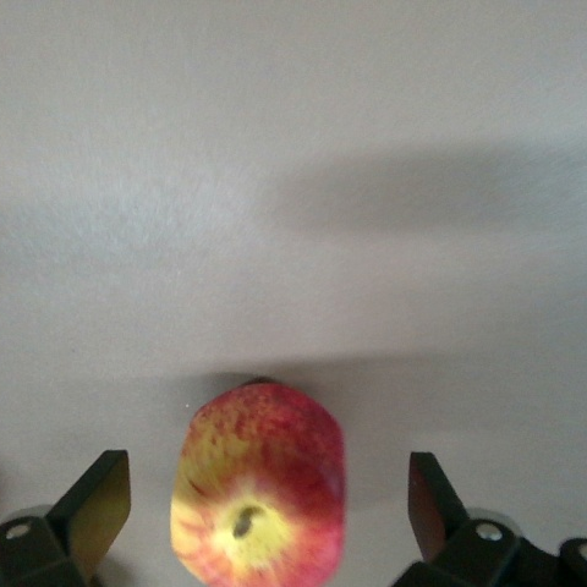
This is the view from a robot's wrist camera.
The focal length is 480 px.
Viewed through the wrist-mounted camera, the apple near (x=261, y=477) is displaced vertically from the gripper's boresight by 8 millimeters up.
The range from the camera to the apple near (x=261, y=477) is 147 millimeters.
